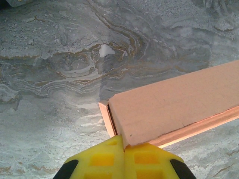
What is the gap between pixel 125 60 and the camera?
8.20 inches

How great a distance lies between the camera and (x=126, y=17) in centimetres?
21.5

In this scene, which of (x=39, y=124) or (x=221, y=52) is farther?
(x=221, y=52)

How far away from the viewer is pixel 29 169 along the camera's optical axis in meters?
0.173

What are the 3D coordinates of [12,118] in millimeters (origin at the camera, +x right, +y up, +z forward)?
(-131, -35, 174)

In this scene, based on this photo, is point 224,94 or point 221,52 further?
point 221,52

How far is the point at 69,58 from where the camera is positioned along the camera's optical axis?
194 mm

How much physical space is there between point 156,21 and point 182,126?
0.189 meters

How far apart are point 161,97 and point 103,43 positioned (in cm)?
13.8

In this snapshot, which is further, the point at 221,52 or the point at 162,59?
the point at 221,52

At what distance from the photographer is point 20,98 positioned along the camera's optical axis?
178 mm

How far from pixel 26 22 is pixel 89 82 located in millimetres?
111

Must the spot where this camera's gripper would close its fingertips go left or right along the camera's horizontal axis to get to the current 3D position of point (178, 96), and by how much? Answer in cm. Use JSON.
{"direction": "right", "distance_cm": 3.7}

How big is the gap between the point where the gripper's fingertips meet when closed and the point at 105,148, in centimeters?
2.2

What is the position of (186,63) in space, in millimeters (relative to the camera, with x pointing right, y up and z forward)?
(102, 41, 227)

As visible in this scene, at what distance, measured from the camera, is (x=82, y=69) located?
0.195 meters

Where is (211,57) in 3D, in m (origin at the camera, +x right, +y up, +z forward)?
(0.147, 0.052, 0.237)

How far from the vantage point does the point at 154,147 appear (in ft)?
0.239

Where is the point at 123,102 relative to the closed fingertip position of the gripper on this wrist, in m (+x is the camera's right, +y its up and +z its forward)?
(0.000, 0.027, 0.003)

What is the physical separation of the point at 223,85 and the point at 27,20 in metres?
0.230

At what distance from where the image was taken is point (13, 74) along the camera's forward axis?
0.179 metres

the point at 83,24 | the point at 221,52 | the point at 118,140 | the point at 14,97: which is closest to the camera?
the point at 118,140

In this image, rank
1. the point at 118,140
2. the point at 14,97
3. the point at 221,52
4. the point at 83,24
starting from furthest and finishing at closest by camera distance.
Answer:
the point at 221,52 → the point at 83,24 → the point at 14,97 → the point at 118,140

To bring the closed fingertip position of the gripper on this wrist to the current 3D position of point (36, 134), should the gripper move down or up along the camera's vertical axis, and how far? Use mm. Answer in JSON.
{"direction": "down", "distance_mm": 19}

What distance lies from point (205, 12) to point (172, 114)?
9.43 inches

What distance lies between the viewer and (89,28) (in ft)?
0.663

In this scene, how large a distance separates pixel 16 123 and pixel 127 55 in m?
0.166
